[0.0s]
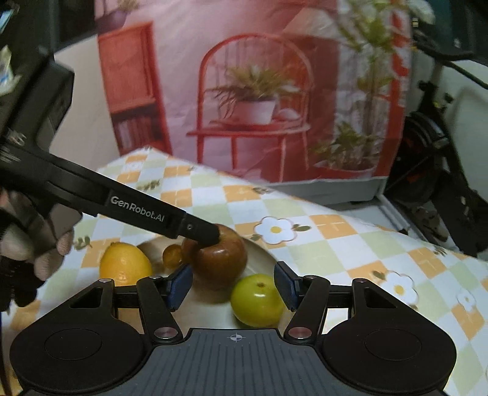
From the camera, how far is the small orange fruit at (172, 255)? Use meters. The depth is 0.234 metres.
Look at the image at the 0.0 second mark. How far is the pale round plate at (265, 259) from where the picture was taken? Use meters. Around 0.227 metres.
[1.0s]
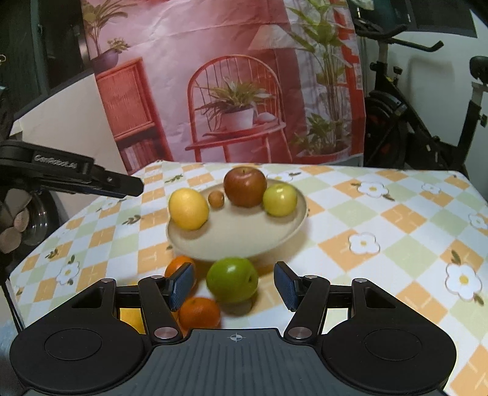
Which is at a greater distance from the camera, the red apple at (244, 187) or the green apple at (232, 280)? The red apple is deeper.
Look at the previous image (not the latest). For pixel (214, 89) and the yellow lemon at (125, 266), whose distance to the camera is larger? Probably pixel (214, 89).
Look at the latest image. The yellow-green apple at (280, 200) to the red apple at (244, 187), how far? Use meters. Around 0.057 metres, point to point.
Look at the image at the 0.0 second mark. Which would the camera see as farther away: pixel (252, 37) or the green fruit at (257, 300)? It's pixel (252, 37).
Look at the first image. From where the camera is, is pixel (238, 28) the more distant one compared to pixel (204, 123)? no
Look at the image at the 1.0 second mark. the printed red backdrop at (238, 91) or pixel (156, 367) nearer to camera The nearer one is pixel (156, 367).
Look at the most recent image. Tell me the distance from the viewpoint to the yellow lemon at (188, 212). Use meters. The yellow lemon at (188, 212) sits about 0.302 metres away.
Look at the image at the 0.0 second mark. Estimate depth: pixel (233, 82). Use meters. About 0.674 metres from the camera.
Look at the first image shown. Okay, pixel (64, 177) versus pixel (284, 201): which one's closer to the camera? Looks like pixel (64, 177).
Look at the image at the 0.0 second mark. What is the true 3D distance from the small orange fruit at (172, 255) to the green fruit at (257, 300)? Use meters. Around 0.108 metres.
